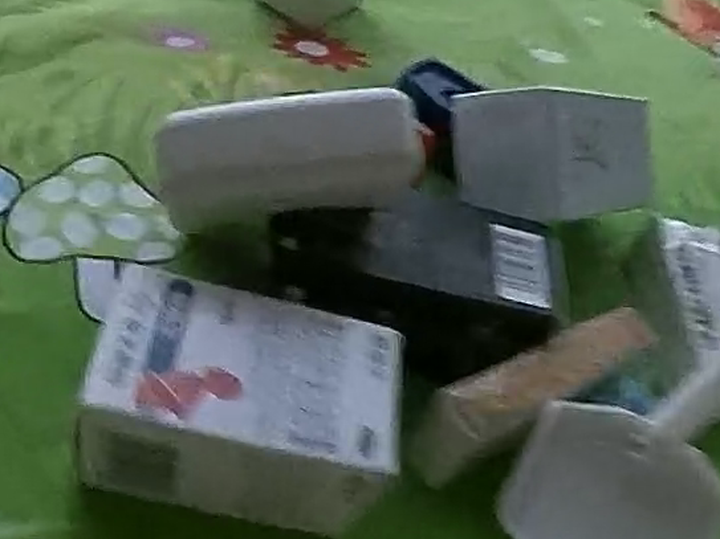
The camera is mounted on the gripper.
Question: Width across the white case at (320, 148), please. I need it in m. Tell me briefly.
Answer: Roughly 0.026 metres.

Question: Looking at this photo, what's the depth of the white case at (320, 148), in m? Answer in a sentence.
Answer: It's 0.178 metres away.

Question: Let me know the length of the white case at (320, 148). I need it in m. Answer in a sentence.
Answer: I'd put the white case at (320, 148) at 0.060 metres.

